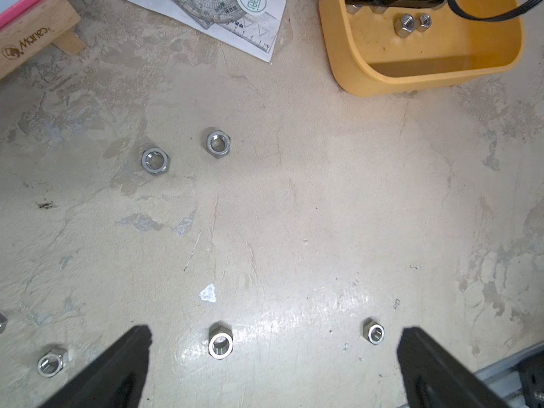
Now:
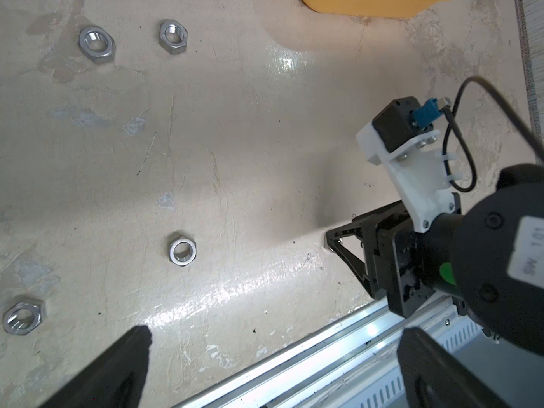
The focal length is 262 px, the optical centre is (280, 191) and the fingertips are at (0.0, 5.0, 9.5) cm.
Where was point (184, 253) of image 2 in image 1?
[222, 344]
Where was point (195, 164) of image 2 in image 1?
[234, 257]
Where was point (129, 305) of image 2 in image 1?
[172, 392]
